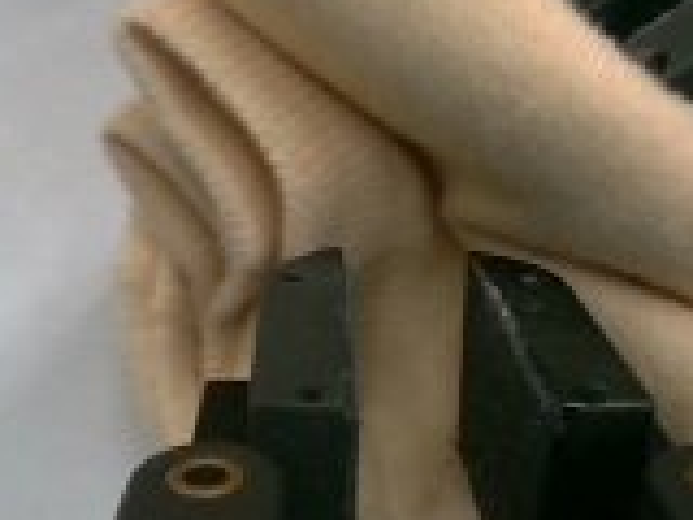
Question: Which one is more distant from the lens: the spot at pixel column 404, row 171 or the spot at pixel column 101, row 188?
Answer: the spot at pixel column 101, row 188

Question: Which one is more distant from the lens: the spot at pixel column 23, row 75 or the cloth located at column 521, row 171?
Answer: the spot at pixel column 23, row 75

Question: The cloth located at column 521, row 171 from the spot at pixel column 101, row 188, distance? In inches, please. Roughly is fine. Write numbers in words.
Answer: three inches

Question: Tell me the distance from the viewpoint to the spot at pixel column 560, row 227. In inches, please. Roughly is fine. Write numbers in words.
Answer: three inches

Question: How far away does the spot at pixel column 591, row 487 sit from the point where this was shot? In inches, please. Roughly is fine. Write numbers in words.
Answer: three inches

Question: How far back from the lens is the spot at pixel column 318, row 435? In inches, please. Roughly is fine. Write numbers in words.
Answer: three inches

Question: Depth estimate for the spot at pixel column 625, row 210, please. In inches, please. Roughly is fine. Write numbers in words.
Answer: three inches

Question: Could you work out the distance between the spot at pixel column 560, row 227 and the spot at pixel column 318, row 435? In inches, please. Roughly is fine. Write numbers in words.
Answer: one inch

